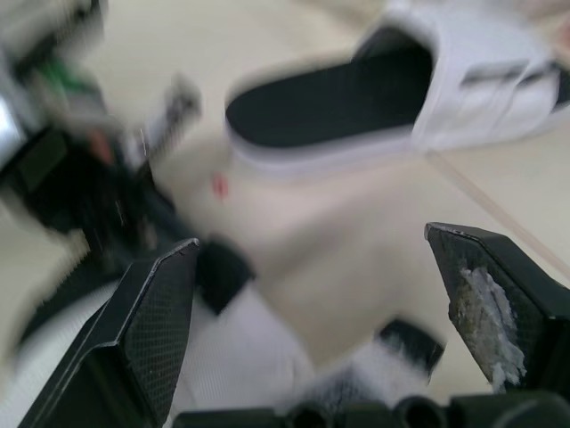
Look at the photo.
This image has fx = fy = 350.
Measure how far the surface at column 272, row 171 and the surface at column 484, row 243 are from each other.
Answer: 147 mm.
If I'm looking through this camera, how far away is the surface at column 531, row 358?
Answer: 61 mm.
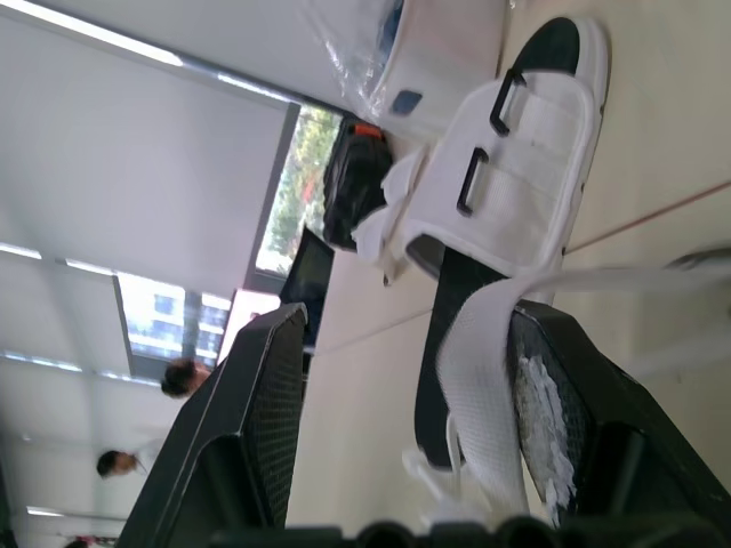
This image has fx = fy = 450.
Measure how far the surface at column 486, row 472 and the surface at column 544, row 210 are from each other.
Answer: 139 mm.
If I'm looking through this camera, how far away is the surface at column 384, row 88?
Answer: 330 mm.
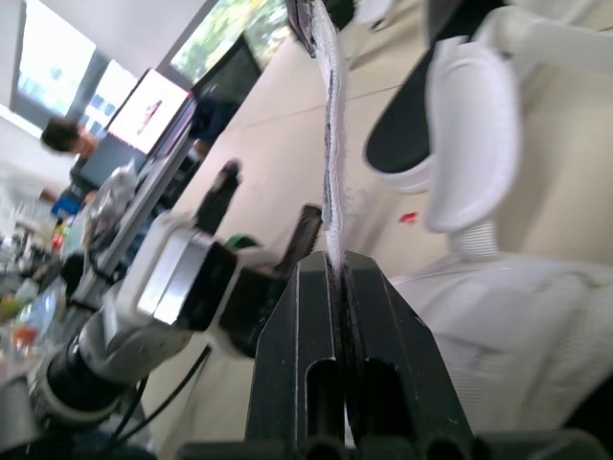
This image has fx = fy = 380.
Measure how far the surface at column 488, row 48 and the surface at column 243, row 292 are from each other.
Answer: 166 mm.
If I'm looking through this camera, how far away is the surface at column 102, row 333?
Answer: 242 mm.
